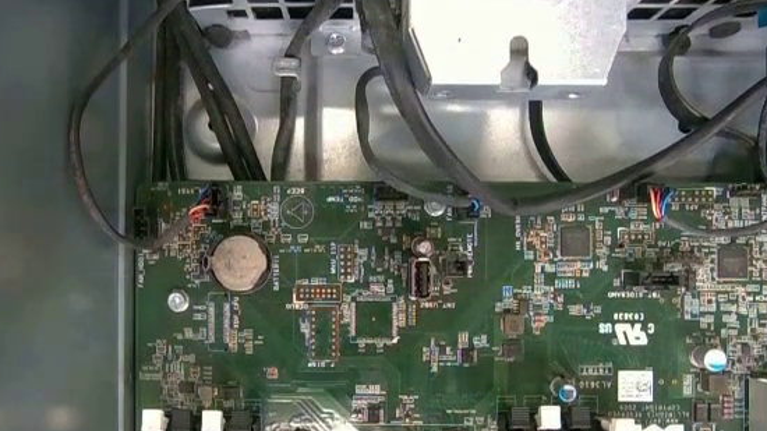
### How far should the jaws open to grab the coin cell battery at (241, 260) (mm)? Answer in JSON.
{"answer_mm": 22}

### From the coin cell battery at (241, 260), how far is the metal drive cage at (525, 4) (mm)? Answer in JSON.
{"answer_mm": 123}

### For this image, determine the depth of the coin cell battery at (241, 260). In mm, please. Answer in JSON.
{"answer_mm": 198}

